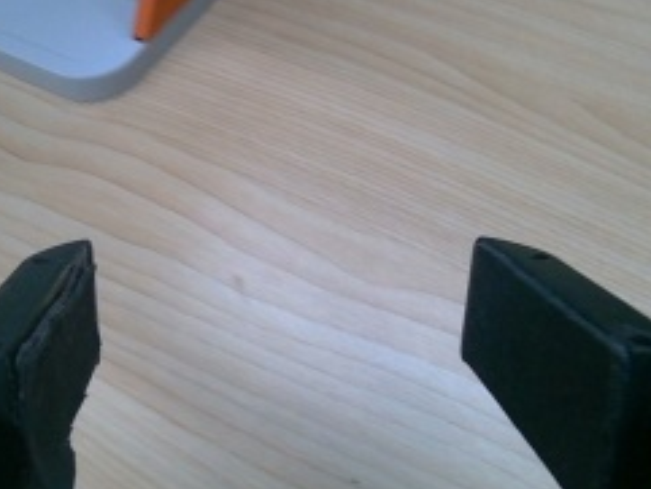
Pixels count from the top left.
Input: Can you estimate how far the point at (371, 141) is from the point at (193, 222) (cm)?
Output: About 7.4 cm apart.
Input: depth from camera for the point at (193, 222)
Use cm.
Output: Somewhere near 19.6 cm.
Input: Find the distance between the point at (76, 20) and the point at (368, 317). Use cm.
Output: It's about 17.1 cm.
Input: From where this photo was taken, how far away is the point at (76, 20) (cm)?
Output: Approximately 23.2 cm.
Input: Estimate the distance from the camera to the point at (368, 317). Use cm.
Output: 18.4 cm or so.
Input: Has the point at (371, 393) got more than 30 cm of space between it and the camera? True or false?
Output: false
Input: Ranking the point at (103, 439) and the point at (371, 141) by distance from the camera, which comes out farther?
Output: I'd go with the point at (371, 141).
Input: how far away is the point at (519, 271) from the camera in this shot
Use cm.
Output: Somewhere near 9.3 cm.
